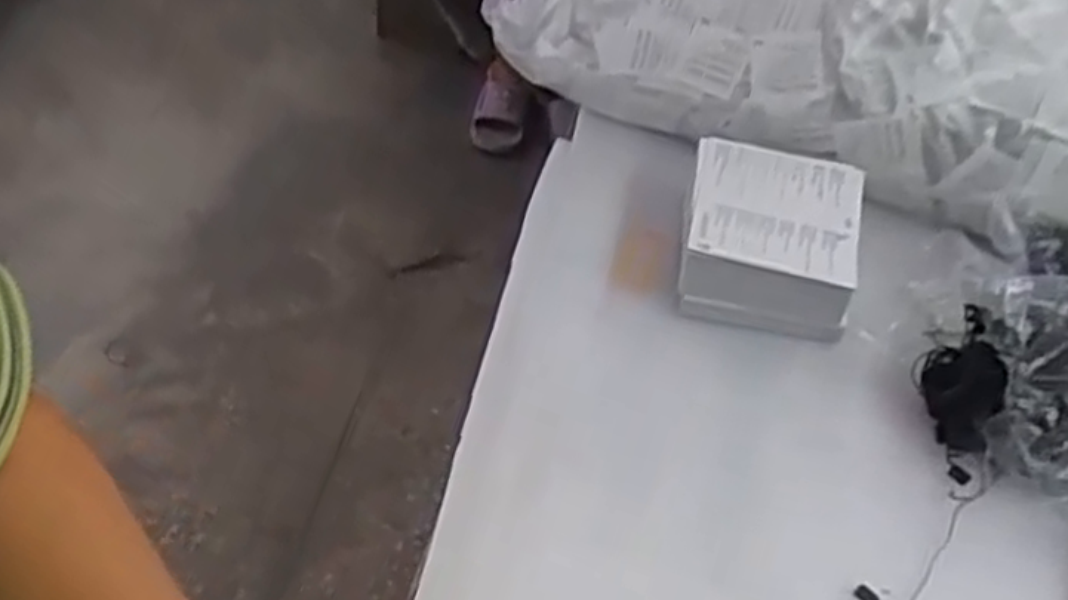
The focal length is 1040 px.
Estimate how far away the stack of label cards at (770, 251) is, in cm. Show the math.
Edges: (682, 226), (858, 261)
Real size ~ 10.2 cm
Size in pixels = sqrt((858 - 682)**2 + (261 - 226)**2) = 179 px
Distance = focal length * real size / size in pixels = 1040 * 10.2 / 179 = 59.3 cm
